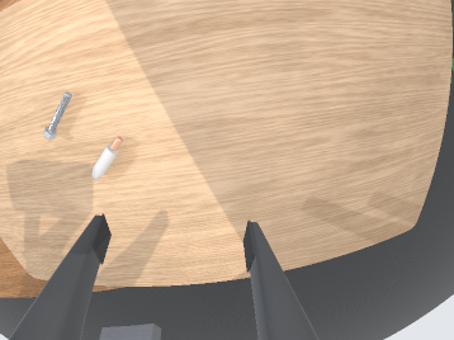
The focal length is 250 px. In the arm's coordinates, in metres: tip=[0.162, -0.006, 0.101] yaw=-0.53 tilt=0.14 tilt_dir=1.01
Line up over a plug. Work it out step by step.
Plug: pixel (107, 157)
Going straight down, the gripper lands at: (184, 153)
Offset right in the picture ≈ -0.055 m
Offset up in the picture ≈ -0.001 m
Picture right, in the arm's axes = (cos(yaw), sin(yaw)) = (cos(-0.53), sin(-0.53)) = (0.863, -0.506)
Picture up, in the arm's axes = (-sin(yaw), cos(yaw)) = (0.506, 0.863)
Move = offset right * picture right + offset up * picture up = -0.055 * (0.863, -0.506) + (-0.001) * (0.506, 0.863) = (-0.048, 0.027) m
Target = tip + move = (0.162, -0.006) + (-0.048, 0.027) = (0.114, 0.021) m
Distance to move = sqrt((-0.048)^2 + 0.027^2) = 0.055 m
Lined up already (within 0.02 m)? 0.055 >= 0.02, so no
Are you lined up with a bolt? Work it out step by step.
Bolt: pixel (57, 117)
Going straight down, the gripper lands at: (184, 153)
Offset right in the picture ≈ -0.092 m
Offset up in the picture ≈ 0.028 m
Picture right, in the arm's axes = (cos(yaw), sin(yaw)) = (cos(-0.53), sin(-0.53)) = (0.863, -0.506)
Picture up, in the arm's axes = (-sin(yaw), cos(yaw)) = (0.506, 0.863)
Move = offset right * picture right + offset up * picture up = -0.092 * (0.863, -0.506) + 0.028 * (0.506, 0.863) = (-0.065, 0.071) m
Target = tip + move = (0.162, -0.006) + (-0.065, 0.071) = (0.097, 0.065) m
Distance to move = sqrt((-0.065)^2 + 0.071^2) = 0.096 m
Lined up (within 0.02 m)? 0.096 >= 0.02, so no
